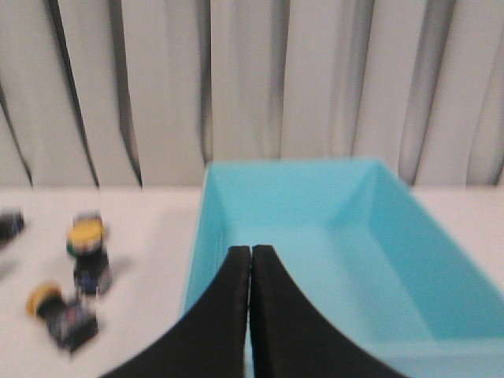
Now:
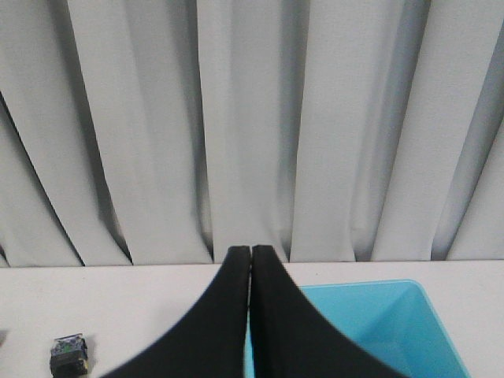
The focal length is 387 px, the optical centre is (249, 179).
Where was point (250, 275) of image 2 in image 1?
on the gripper
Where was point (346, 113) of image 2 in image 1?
[322, 29]
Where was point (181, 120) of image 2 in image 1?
[193, 38]
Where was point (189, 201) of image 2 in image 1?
[195, 118]
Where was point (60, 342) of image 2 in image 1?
[80, 215]
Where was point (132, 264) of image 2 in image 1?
[141, 183]
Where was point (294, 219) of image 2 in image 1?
[282, 137]
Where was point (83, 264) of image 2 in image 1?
[97, 183]
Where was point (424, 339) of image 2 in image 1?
[384, 198]
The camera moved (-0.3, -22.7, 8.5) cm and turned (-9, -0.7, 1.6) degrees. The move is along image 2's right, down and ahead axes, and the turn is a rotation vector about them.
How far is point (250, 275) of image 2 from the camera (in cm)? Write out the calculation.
In image 1: it moves with the camera, so can't triangulate
Depth ≈ 9.4 cm
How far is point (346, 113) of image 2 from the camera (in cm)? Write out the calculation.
In image 1: (322, 29)
Lens distortion: small
Without the rotation = (322, 29) rotated by (9, 0.7, -1.6) degrees = (327, -49)
Shift in y = -49 - 113 = -162 px
Pixels from centre = -49 - 179 = -228 px
Depth = (focal length × move down - pixels from centre × move ahead) / shift = (387 × (-22.7) - (-228) × 8.5) / (-162) = (-8784.9 - (-1938)) / (-162) = -6846.9 / (-162) = 42.3 cm
